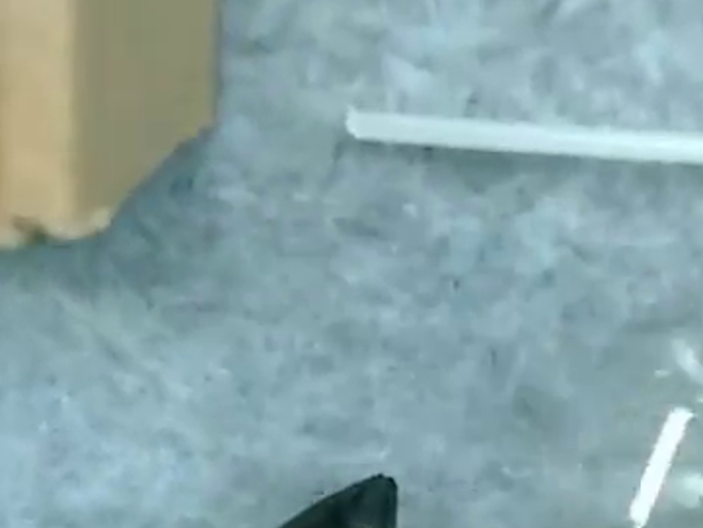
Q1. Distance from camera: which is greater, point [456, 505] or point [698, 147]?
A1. point [456, 505]

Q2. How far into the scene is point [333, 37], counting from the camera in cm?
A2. 10.6

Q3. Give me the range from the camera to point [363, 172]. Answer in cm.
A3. 11.1

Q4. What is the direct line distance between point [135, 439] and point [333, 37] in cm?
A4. 6.5

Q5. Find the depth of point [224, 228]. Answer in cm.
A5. 11.8

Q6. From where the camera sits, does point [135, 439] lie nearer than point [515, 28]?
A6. no

